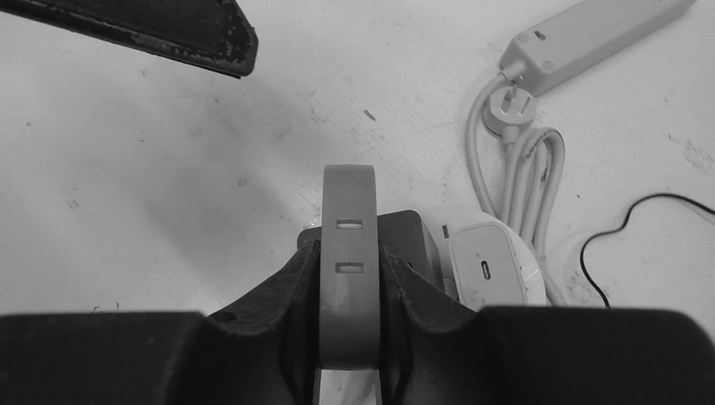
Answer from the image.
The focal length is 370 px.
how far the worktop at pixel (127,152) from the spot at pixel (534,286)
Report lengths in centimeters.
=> 30 centimeters
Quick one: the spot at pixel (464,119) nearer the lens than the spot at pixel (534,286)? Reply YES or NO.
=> NO
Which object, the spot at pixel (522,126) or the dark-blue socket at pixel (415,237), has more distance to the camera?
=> The spot at pixel (522,126)
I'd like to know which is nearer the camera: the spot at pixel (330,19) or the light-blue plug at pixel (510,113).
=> The light-blue plug at pixel (510,113)
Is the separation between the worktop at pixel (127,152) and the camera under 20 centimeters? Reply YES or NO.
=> NO
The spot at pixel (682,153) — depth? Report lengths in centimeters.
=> 27 centimeters
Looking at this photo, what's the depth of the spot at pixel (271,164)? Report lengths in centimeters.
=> 28 centimeters
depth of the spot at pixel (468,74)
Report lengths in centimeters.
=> 30 centimeters
